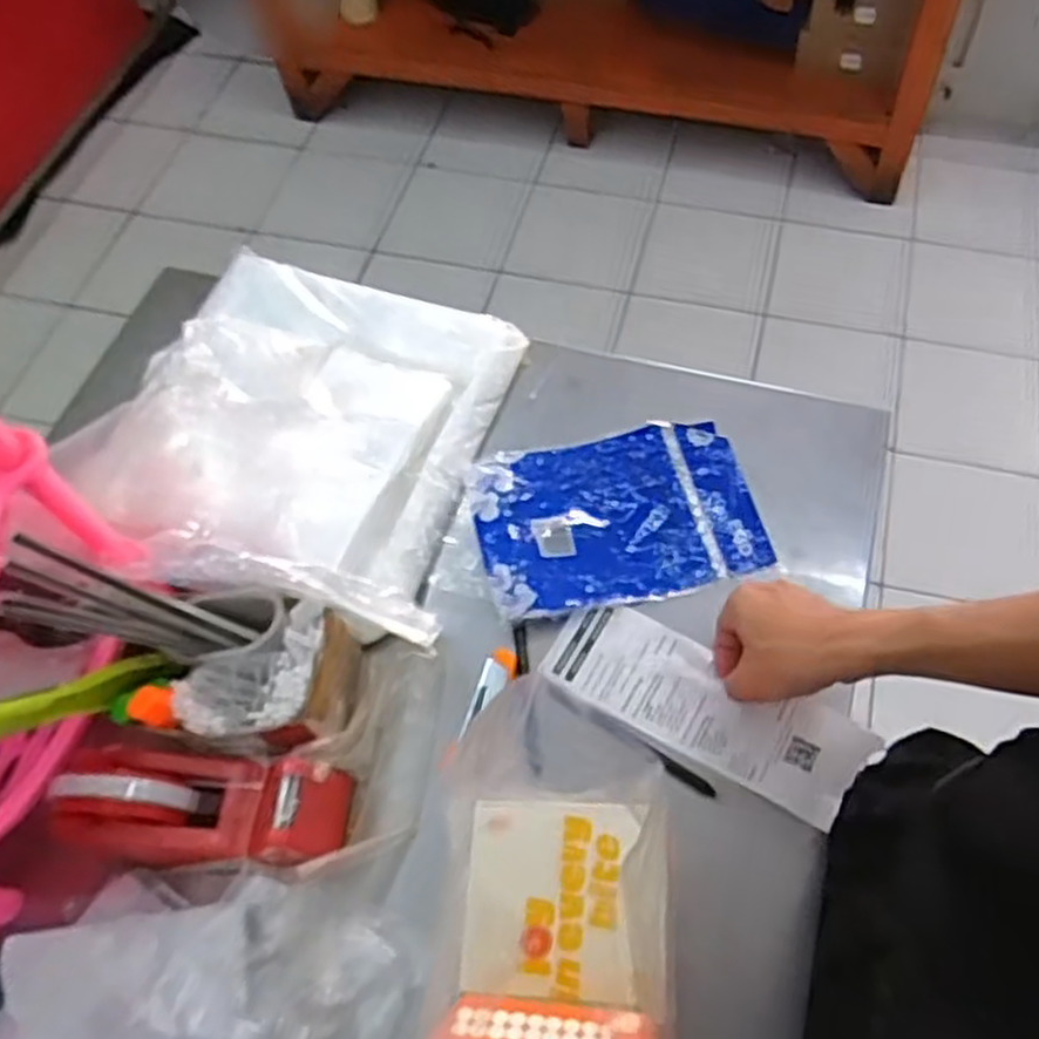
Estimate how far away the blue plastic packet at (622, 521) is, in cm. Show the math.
Opposite edges: (477, 547), (750, 490)
True size ≈ 22.3 cm
Size in pixels = √((750 - 477)² + (547 - 490)²) = 279 px
Focal length ≈ 900 px
Distance = focal length · true size / size in pixels = 900 · 22.3 / 279 = 71.9 cm
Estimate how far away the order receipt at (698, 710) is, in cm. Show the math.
Opposite edges: (552, 643), (853, 780)
True size ≈ 23.8 cm
Size in pixels = √((853 - 552)² + (780 - 643)²) = 331 px
Distance = focal length · true size / size in pixels = 900 · 23.8 / 331 = 64.7 cm
